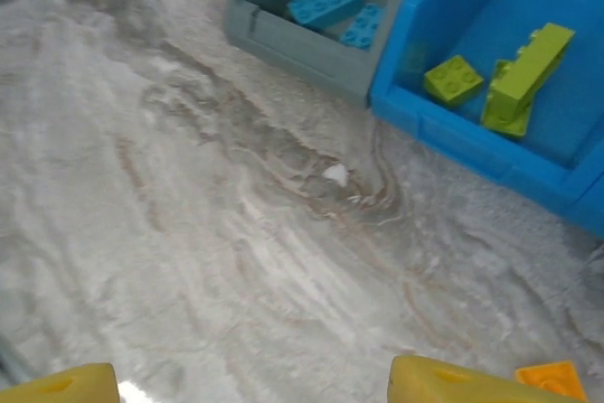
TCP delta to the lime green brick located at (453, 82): right by 16 cm; up by 2 cm; forward by 29 cm
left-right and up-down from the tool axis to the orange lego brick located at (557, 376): right by 19 cm; down by 13 cm
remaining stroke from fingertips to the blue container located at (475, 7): 33 cm
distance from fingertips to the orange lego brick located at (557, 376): 26 cm
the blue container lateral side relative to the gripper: right
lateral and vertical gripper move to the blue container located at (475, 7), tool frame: right by 19 cm; up by 7 cm
